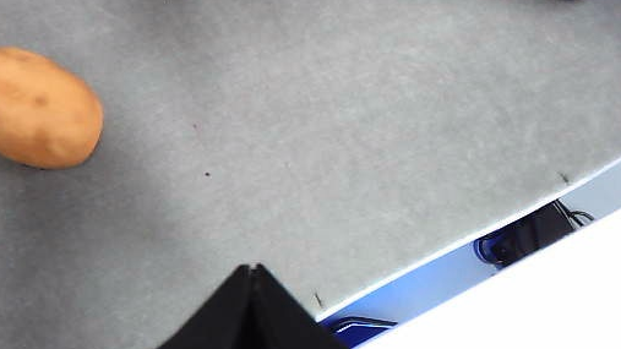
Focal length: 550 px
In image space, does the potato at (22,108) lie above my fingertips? yes
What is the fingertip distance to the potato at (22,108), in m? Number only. 0.234
